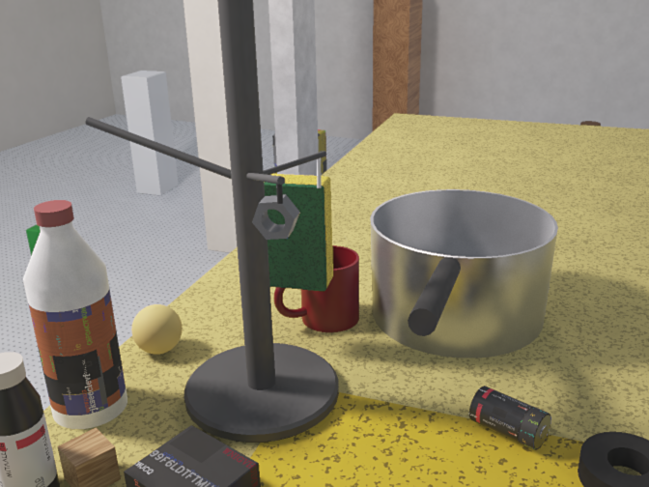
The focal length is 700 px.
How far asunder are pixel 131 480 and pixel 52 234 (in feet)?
0.683

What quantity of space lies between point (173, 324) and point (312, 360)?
0.151 metres

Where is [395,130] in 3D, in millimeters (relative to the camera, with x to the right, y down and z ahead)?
(159, -252, 1567)

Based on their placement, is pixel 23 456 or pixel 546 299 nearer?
pixel 23 456

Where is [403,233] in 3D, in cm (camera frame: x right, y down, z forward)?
(9.6, -1.2, 85.5)

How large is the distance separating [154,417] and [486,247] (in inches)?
17.69

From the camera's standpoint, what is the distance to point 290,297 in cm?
85.3

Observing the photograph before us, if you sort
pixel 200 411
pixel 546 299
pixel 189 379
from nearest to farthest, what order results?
pixel 200 411 → pixel 189 379 → pixel 546 299

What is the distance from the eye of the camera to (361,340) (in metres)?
0.758

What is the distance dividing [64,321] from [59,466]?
4.79 inches

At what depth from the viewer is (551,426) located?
0.619 metres

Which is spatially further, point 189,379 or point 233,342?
point 233,342

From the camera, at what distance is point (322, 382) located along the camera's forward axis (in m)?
0.663

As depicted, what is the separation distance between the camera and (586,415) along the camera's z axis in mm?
633

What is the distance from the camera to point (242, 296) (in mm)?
619

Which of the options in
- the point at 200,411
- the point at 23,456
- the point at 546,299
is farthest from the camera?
the point at 546,299

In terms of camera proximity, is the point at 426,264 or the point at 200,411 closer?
the point at 200,411

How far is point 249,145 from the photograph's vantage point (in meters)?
0.560

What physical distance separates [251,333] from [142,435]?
131 mm

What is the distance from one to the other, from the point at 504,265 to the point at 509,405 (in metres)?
0.145

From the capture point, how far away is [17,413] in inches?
20.04

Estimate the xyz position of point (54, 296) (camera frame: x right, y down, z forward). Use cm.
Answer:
(-22.3, 4.3, 57.5)

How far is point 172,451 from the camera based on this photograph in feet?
1.829
